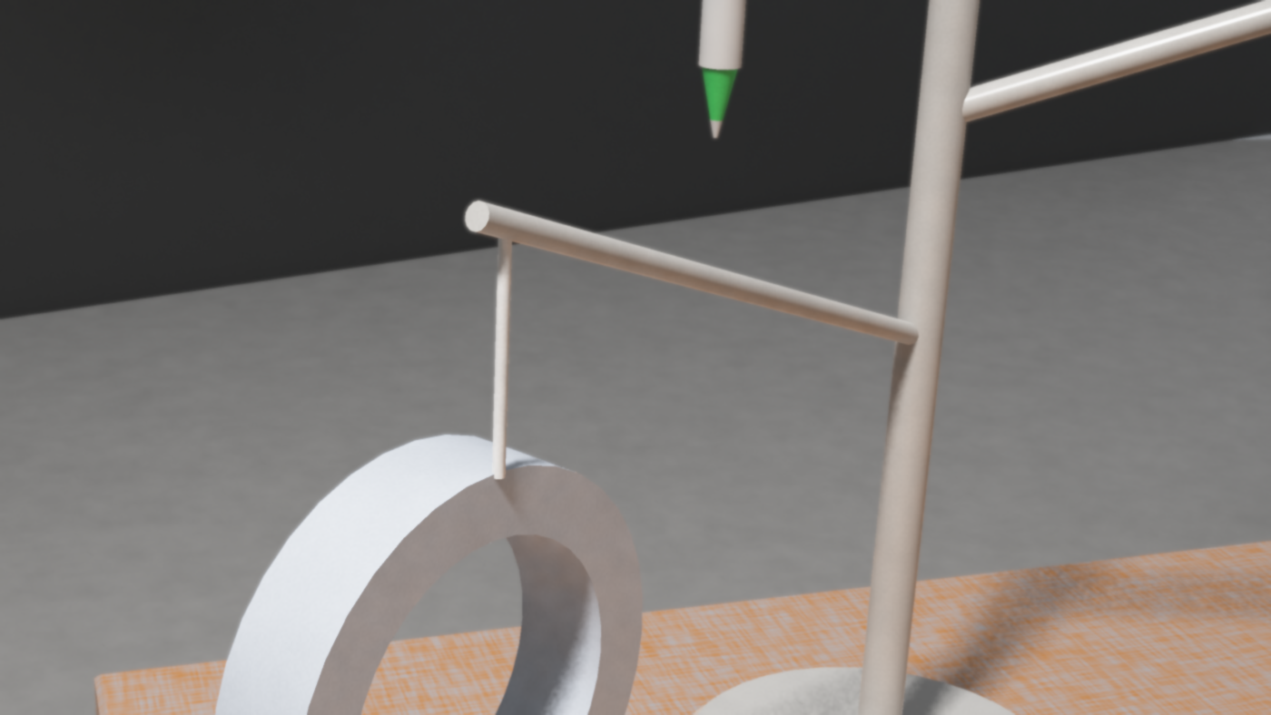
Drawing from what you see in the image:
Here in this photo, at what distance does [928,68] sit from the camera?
0.475 meters

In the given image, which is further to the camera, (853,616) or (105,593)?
(105,593)

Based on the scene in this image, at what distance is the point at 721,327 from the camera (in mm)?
3512

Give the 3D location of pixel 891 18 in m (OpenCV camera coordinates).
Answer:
(0.616, -0.814, 4.464)

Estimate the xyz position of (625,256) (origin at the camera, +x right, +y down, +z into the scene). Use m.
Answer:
(-0.002, -0.021, 0.388)

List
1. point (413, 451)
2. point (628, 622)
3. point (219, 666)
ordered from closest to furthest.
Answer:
point (413, 451)
point (628, 622)
point (219, 666)

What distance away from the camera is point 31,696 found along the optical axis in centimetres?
210.2

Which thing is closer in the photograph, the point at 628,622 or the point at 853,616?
the point at 628,622

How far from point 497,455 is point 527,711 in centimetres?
8.6

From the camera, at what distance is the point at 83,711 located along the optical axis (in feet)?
6.809

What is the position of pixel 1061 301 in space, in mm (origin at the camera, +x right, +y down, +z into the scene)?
(867, -114, 3782)

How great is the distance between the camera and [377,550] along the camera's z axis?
360 mm

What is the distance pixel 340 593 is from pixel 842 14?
13.554ft

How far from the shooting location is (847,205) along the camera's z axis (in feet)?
14.625

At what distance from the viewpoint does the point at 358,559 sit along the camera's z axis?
359 mm

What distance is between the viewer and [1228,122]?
17.711ft

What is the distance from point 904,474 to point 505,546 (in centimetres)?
206.0

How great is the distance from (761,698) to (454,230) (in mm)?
3352

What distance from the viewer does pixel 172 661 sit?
2.195 m

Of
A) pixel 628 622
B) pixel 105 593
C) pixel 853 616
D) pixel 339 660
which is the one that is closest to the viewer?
pixel 339 660

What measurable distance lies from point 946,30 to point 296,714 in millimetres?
238

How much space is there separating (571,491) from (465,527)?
33 millimetres
